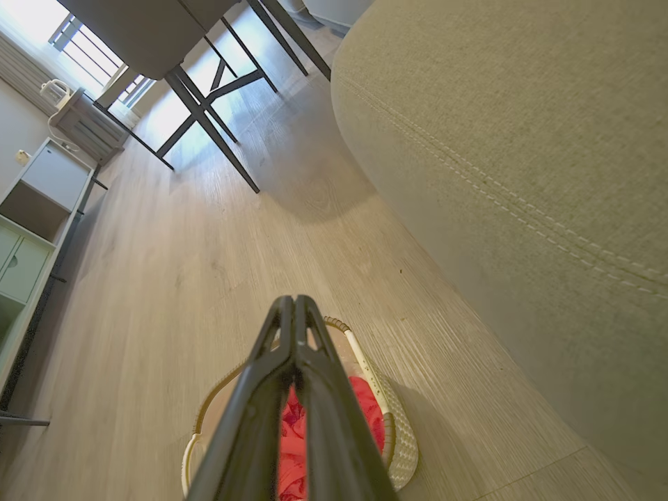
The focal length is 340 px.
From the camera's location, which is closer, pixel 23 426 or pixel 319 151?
pixel 319 151

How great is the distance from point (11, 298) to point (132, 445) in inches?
45.13

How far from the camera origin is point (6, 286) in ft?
4.51

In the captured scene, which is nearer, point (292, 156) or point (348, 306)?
point (348, 306)

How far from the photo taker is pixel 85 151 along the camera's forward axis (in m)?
2.58

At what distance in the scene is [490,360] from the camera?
0.49 meters

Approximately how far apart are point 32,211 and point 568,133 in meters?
2.56

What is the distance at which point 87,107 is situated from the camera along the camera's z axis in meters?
2.48

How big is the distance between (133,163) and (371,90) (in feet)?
8.52

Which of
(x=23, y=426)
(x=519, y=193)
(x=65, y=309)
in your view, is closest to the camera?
(x=519, y=193)

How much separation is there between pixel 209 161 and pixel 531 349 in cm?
150.7

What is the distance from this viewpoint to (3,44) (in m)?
2.15

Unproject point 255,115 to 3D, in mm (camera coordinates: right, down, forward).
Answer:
(-343, -593, 1474)

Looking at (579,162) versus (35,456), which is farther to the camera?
(35,456)

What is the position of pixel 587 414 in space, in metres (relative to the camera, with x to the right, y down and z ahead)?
(0.179, 0.116, 0.262)

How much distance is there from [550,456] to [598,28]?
0.41 meters

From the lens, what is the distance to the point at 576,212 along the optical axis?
204mm

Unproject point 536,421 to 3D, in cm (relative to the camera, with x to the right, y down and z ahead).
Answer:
(23.3, 19.8, 42.6)

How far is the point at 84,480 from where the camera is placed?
2.719 ft

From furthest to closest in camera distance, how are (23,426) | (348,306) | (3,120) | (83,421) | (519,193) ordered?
(3,120) > (23,426) > (83,421) > (348,306) > (519,193)

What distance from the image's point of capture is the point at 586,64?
197 millimetres

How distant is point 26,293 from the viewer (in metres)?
1.44

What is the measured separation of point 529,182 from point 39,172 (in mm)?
2591
